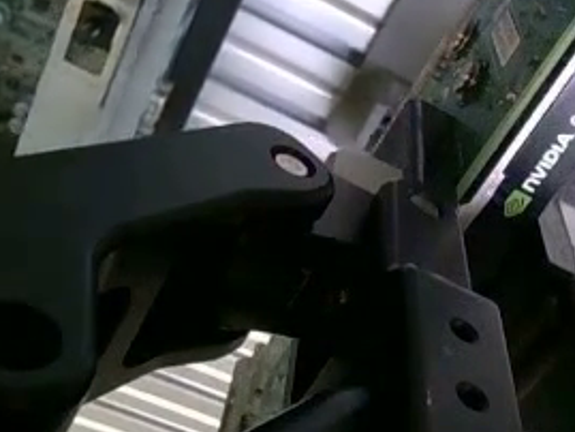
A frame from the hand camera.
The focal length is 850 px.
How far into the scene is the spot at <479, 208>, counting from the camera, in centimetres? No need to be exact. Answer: 13
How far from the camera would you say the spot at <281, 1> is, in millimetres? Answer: 390
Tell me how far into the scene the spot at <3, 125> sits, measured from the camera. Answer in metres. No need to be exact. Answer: 0.42
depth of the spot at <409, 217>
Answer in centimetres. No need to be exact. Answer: 11
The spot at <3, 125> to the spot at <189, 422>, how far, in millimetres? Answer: 226
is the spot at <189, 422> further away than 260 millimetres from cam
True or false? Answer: true
